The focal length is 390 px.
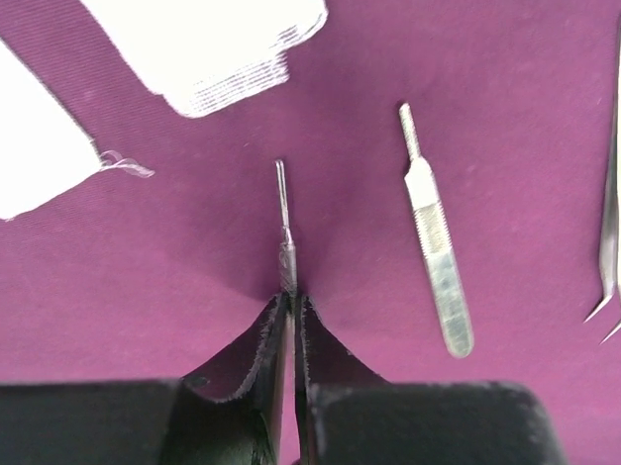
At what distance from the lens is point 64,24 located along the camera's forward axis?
0.309 feet

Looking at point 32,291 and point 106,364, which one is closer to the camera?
point 32,291

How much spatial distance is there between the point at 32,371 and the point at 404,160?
189 millimetres

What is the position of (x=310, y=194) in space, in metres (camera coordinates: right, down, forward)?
(0.000, -0.012, 0.122)

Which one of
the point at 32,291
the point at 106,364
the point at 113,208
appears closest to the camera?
the point at 113,208

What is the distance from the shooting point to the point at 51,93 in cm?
10.4

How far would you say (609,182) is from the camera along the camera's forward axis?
11.7 cm

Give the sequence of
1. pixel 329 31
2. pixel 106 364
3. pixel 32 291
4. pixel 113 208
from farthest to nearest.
1. pixel 106 364
2. pixel 32 291
3. pixel 113 208
4. pixel 329 31

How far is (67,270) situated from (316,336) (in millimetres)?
101

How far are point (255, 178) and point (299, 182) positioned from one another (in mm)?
14

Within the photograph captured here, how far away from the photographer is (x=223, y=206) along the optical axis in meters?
0.125

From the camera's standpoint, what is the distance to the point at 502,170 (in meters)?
0.116

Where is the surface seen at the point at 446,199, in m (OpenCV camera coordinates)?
(0.043, -0.011, 0.122)

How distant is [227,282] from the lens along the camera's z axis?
0.144 m

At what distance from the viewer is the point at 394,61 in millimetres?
98

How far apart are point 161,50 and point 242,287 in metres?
0.083

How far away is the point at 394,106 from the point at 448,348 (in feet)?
0.367

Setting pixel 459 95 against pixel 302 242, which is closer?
pixel 459 95

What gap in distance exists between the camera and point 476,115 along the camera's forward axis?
10.6cm

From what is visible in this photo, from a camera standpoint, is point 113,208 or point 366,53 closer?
point 366,53

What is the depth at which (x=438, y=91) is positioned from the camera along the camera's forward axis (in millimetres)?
102

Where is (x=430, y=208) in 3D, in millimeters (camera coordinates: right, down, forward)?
(39, -8, 124)

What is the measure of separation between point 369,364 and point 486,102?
120mm
